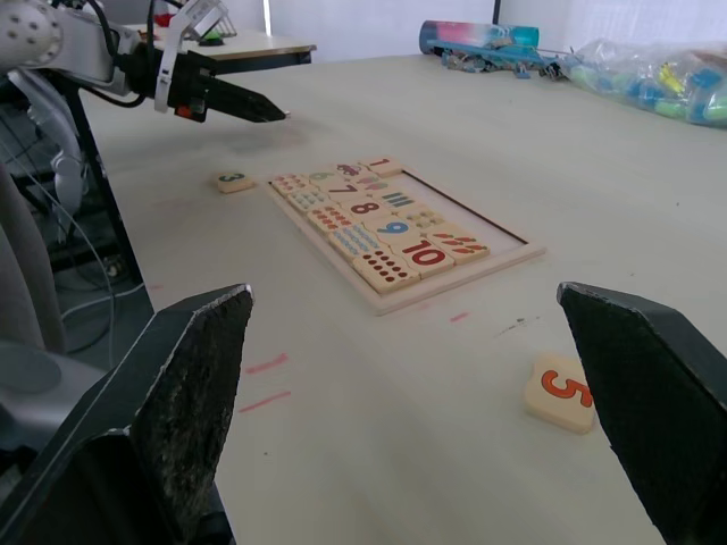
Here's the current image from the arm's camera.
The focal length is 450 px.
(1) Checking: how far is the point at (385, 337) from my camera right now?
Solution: 0.224 m
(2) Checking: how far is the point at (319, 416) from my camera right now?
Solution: 0.184 m
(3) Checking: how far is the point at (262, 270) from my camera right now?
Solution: 0.274 m
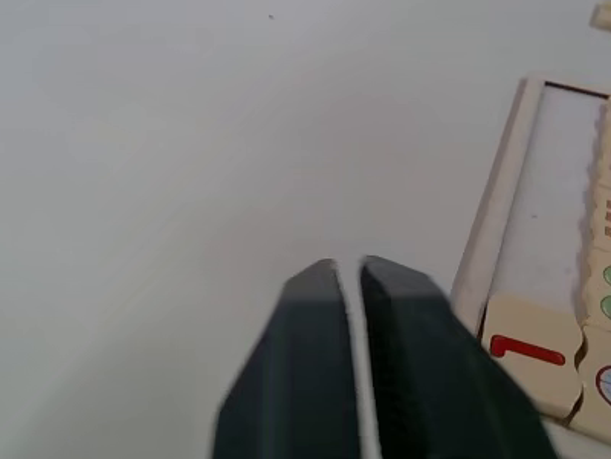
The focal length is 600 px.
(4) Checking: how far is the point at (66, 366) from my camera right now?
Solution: 0.167 m
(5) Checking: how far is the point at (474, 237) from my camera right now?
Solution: 0.211 m
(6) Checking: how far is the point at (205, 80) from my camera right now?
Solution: 0.281 m
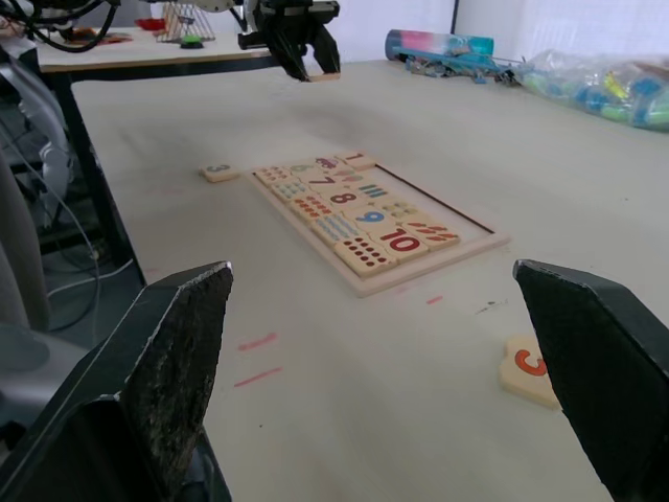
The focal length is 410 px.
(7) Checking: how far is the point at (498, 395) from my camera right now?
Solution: 0.180 m
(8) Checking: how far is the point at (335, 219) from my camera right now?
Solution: 0.303 m
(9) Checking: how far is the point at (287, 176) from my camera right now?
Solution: 0.369 m
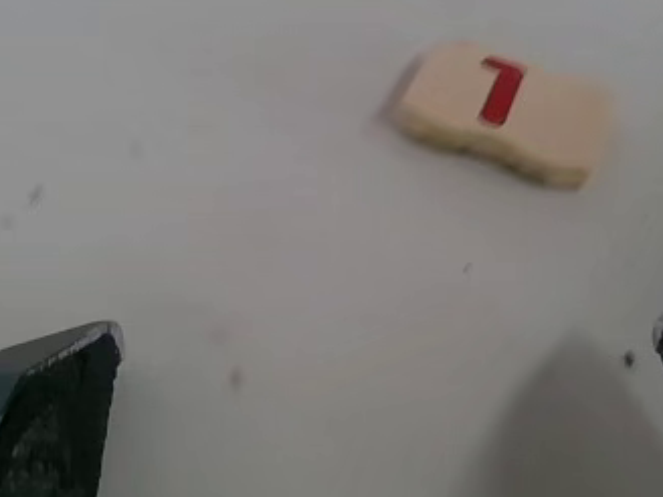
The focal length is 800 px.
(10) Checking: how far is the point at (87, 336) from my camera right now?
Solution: 0.091 m
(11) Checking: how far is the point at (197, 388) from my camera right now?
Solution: 0.100 m
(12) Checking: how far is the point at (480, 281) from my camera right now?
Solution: 0.117 m
